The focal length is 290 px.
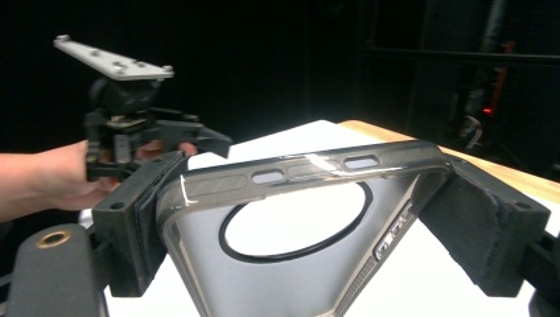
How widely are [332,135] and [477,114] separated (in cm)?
164.1

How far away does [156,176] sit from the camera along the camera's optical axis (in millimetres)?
82

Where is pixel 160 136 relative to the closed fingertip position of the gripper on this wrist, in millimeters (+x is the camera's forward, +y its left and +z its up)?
(167, 124, 28)

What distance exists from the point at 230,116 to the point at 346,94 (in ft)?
2.25

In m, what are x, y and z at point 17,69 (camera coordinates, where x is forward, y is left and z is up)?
(0.807, 0.738, 0.251)

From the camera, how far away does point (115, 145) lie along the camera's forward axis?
0.24 meters

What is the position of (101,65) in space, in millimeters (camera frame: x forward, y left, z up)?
(239, 149, 78)

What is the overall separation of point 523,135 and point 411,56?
0.84 metres

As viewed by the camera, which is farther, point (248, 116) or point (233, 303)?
point (248, 116)

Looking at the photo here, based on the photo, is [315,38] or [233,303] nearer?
[233,303]

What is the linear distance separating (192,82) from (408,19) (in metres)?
1.00

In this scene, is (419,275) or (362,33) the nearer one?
(419,275)

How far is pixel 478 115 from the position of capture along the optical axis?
1773 mm

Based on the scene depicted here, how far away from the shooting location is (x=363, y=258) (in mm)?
113

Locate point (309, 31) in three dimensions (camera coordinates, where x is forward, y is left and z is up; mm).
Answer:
(1409, -150, 626)

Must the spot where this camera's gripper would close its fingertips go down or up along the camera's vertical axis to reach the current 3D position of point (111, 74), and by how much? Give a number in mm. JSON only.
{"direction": "up", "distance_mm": 77}

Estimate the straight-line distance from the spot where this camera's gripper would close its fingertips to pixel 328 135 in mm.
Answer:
487

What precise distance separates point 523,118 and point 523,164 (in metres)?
0.25

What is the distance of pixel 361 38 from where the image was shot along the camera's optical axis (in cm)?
142.6

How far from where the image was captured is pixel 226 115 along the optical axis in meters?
1.27

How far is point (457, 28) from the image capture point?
134.7 centimetres

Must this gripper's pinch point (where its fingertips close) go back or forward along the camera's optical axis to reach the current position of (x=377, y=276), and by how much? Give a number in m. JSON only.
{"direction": "forward", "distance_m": 0.151}

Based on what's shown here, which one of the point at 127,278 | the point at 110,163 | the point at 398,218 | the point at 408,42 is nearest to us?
the point at 127,278

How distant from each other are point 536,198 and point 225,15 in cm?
112.7

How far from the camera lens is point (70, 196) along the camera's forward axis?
310mm

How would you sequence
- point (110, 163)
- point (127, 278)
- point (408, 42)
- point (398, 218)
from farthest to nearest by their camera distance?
1. point (408, 42)
2. point (110, 163)
3. point (398, 218)
4. point (127, 278)

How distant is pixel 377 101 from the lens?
5.118 ft
